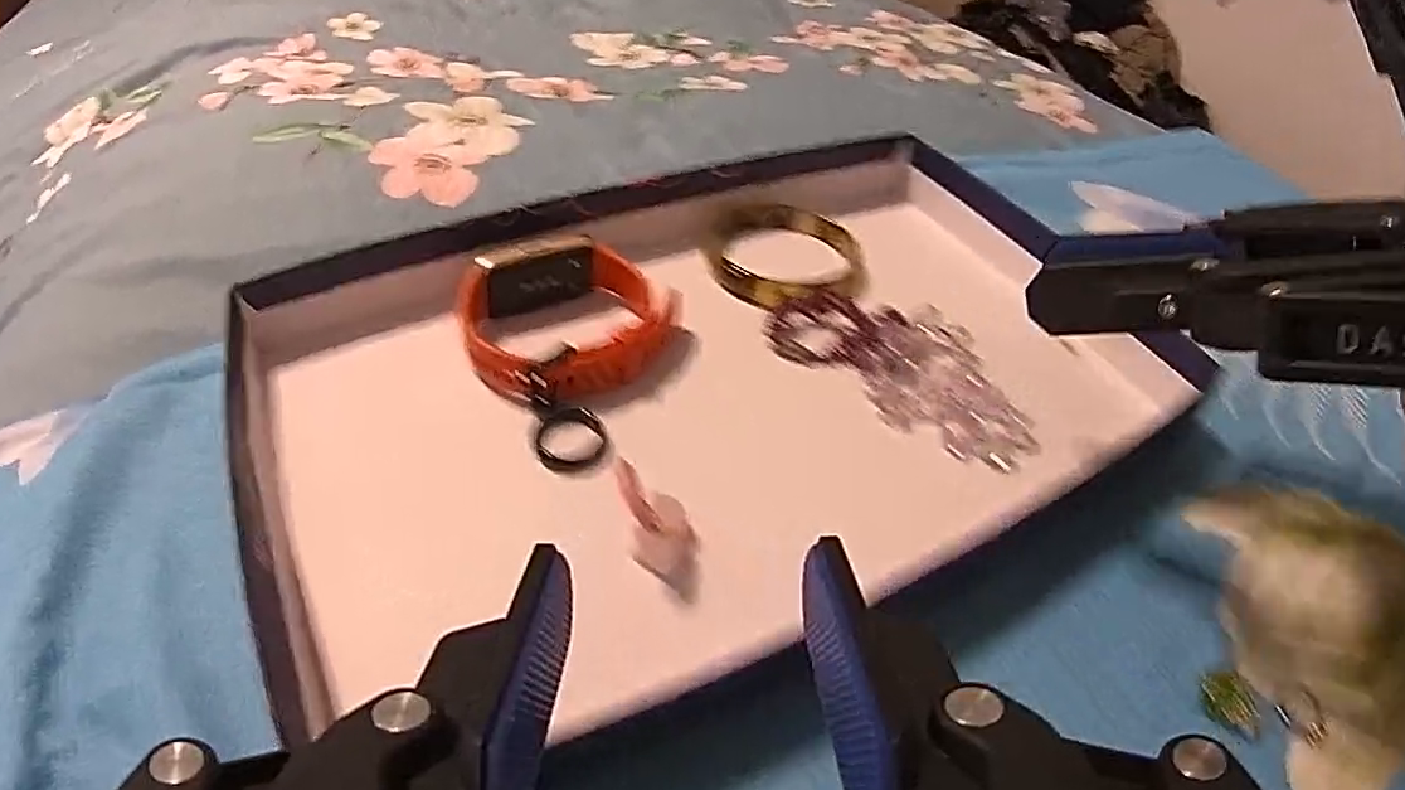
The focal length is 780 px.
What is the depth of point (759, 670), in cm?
15.7
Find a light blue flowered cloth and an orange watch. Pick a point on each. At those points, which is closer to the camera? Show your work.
Light blue flowered cloth: pixel (49, 612), depth ≈ 16.0 cm
Orange watch: pixel (547, 272), depth ≈ 26.8 cm
Depths: 16.0 < 26.8
Answer: light blue flowered cloth
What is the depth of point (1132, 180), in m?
0.405
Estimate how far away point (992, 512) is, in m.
0.218
